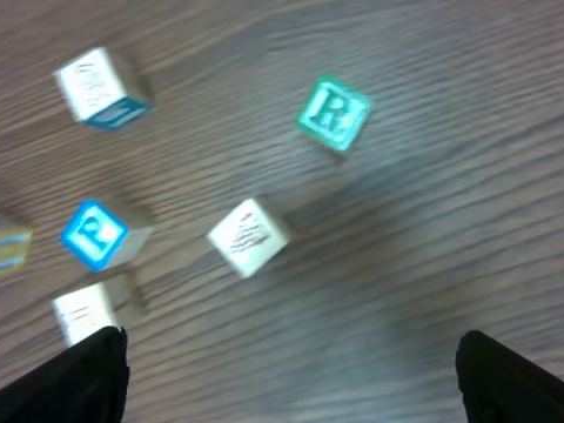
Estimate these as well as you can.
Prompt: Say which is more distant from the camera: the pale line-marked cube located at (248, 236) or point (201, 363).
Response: point (201, 363)

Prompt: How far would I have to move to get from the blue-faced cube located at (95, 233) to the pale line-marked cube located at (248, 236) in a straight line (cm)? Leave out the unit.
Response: 8.4

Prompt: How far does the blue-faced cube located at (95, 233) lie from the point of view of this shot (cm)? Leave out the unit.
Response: 20.9

